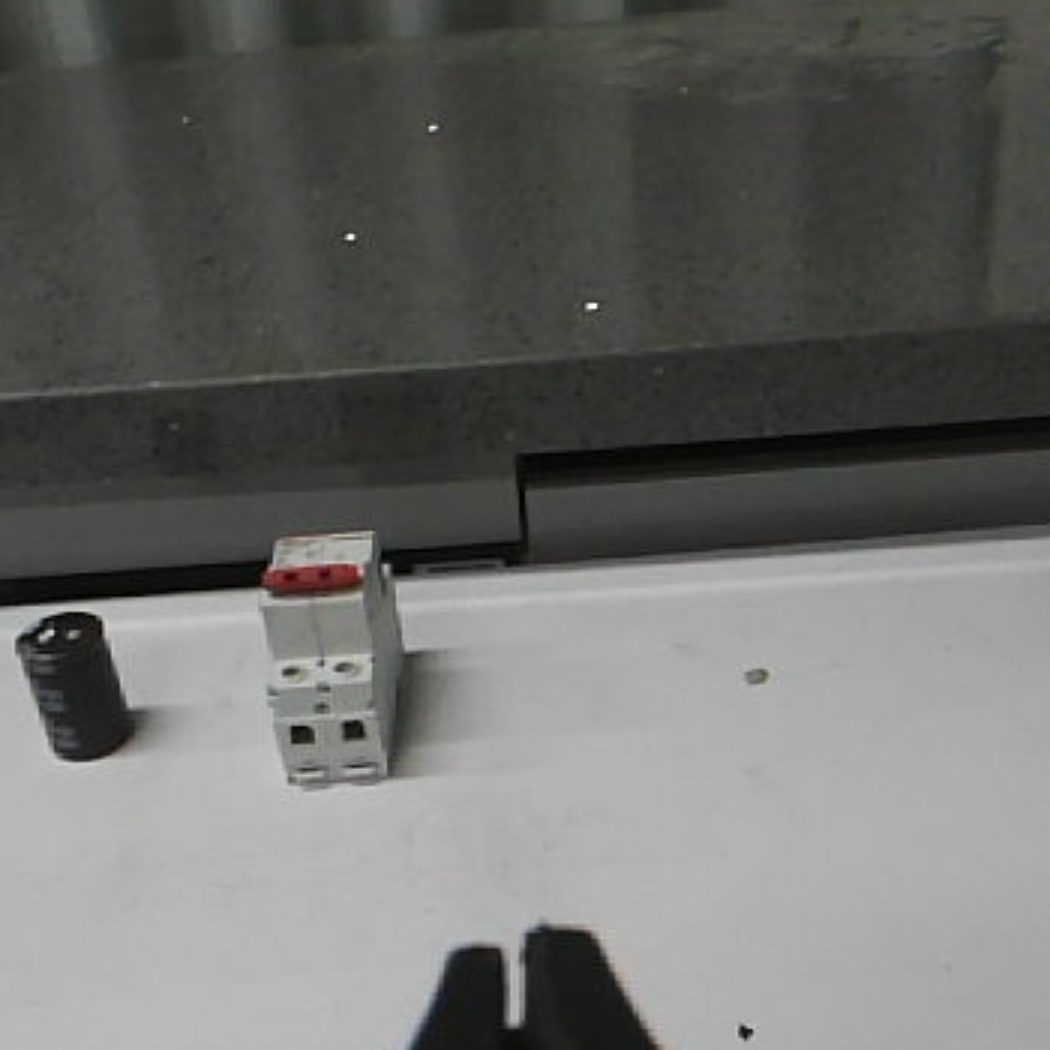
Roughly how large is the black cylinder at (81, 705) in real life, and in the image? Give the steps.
Real size: about 5.3 cm
Edges: (52, 617), (98, 757)
Size in pixels = sqrt((98 - 52)^2 + (757 - 617)^2) = 147 px
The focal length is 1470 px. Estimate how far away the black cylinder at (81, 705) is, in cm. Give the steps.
Distance = focal length * real size / size in pixels = 1470 * 5.3 / 147 = 53.0 cm
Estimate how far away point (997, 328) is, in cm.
53.2
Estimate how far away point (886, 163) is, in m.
0.694
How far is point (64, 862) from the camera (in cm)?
48.7
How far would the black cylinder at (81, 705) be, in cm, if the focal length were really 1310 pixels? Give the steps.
Distance = focal length * real size / size in pixels = 1310 * 5.3 / 147 = 47.2 cm
